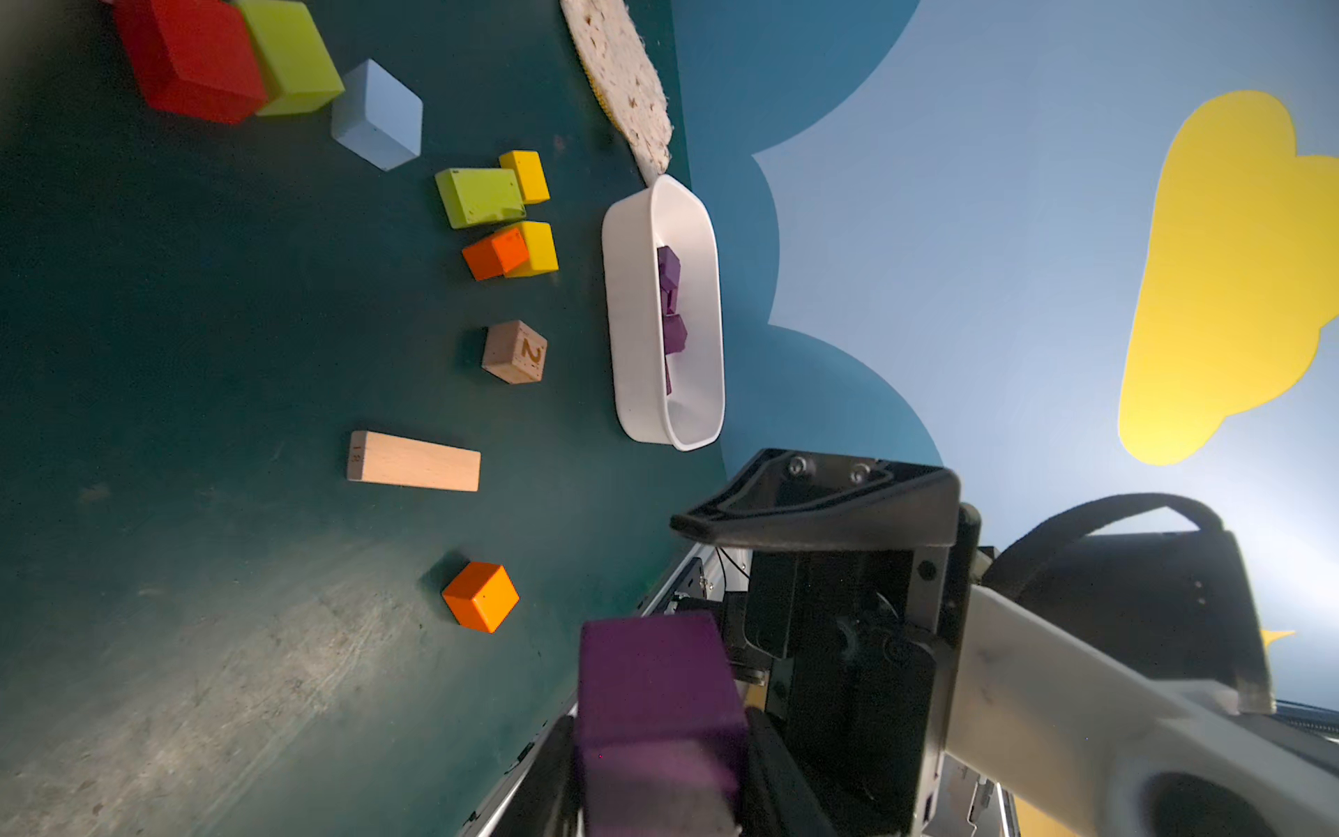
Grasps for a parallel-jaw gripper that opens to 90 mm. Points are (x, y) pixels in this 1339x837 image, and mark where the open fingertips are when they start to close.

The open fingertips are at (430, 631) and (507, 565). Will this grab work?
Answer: Yes

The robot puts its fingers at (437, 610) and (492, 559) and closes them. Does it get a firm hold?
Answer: Yes

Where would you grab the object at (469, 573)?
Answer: [[464, 646], [478, 541]]

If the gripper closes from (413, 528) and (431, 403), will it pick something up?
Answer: Yes

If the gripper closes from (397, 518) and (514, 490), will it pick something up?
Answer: No

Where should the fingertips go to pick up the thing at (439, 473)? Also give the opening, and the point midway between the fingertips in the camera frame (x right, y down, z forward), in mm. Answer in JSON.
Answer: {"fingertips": [[409, 505], [420, 423]], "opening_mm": 45, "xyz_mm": [-144, 5, 275]}

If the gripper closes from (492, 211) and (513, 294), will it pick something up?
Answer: Yes

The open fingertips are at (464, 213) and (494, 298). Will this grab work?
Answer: Yes

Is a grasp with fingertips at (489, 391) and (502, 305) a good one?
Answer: Yes

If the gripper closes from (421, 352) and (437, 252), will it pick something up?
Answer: No

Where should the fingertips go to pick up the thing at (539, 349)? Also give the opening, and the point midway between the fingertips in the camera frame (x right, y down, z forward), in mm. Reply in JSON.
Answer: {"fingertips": [[497, 305], [515, 402]], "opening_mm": 64, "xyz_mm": [-109, -66, 332]}

